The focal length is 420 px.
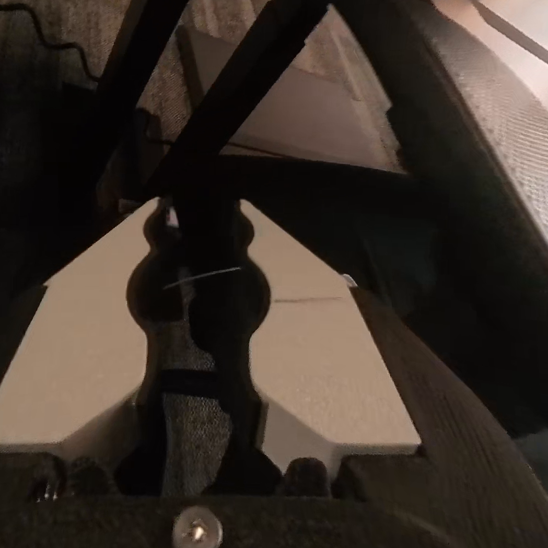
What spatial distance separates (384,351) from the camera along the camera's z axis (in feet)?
0.28

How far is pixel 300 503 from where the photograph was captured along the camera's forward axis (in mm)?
57

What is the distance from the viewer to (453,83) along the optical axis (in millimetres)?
138

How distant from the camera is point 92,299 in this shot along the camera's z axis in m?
0.09

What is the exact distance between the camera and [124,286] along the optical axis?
0.300 ft

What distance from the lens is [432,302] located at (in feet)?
0.57

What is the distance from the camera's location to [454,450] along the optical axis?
7.1cm

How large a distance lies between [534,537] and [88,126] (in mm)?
832

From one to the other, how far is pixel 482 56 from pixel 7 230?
805mm

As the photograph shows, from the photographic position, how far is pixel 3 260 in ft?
2.30

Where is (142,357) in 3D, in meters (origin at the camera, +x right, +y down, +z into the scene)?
(-0.025, 0.015, 0.076)

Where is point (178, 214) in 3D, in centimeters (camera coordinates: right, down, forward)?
(-11.4, -7.0, 47.5)

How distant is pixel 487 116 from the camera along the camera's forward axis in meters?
0.14

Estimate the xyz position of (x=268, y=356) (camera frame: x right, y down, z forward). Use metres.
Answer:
(-0.002, 0.015, 0.080)
